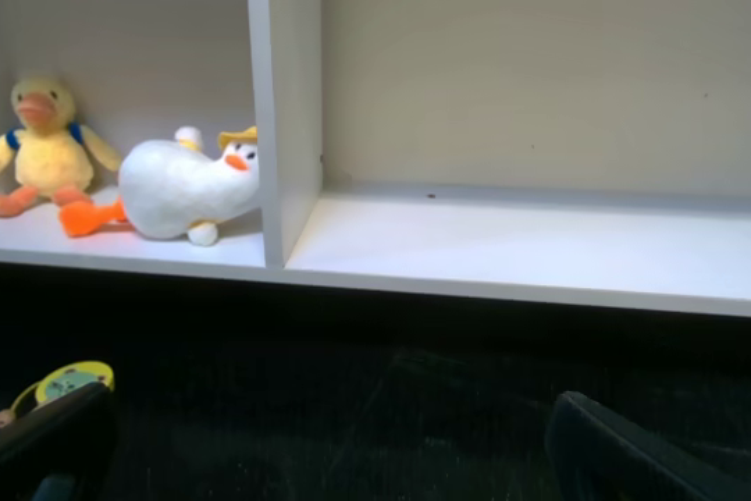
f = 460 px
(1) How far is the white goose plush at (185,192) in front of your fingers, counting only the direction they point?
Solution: 24.1 cm.
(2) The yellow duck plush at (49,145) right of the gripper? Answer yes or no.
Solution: No.
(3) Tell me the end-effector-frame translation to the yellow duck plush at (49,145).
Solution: 26.7 cm to the left, 3.5 cm down, 33.6 cm forward.
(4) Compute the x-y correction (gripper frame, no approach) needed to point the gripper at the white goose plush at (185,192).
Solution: 11.3 cm to the left, 4.5 cm down.
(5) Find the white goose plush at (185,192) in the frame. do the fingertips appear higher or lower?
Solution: Lower.
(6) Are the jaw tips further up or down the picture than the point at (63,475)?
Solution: Up.
